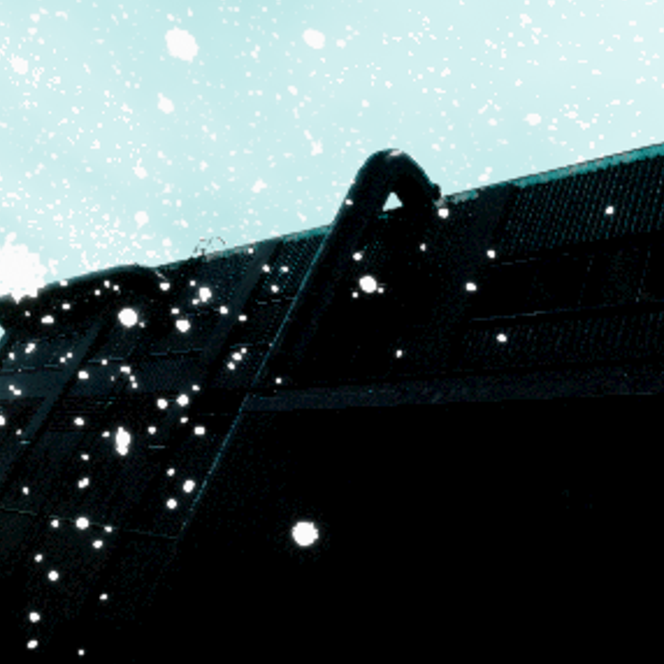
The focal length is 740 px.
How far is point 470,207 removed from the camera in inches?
740

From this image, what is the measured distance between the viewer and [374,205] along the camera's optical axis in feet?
61.1

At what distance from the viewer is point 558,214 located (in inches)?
655

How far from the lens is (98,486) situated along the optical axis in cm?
2097

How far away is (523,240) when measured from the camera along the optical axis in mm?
16781

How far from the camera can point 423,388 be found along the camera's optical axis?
14.2 ft

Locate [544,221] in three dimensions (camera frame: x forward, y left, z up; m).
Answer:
(16.76, -4.75, 2.37)

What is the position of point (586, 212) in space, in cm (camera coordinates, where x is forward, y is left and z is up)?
(1614, -547, 248)

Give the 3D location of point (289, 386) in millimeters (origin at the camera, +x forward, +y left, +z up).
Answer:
(5259, 289, -404)

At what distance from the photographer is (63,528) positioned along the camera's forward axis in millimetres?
20653

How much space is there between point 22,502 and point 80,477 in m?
2.76

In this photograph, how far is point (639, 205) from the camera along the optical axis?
15.3 meters

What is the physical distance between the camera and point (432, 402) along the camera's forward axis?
13.8 feet
